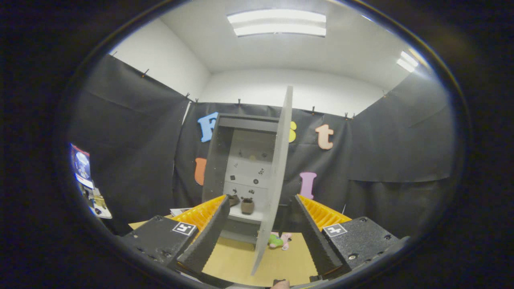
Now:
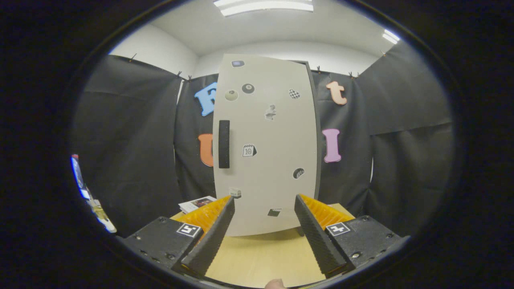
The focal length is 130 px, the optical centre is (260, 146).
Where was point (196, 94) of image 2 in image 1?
[199, 120]
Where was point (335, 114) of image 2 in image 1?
[317, 158]
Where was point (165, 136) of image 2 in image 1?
[167, 152]
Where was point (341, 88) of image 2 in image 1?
[330, 132]
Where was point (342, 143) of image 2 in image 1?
[317, 186]
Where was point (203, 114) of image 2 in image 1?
[202, 140]
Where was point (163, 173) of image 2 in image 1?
[161, 182]
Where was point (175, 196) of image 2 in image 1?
[167, 202]
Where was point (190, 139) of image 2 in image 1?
[189, 158]
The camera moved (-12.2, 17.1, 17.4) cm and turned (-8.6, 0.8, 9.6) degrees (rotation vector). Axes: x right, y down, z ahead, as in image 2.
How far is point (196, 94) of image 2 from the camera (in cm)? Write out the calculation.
Match in image 1: (199, 120)
Lens distortion: too large to triangulate
Depth: about 103.6 cm
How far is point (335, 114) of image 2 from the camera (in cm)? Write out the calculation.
Match in image 1: (317, 158)
Lens distortion: too large to triangulate
Depth: about 91.6 cm
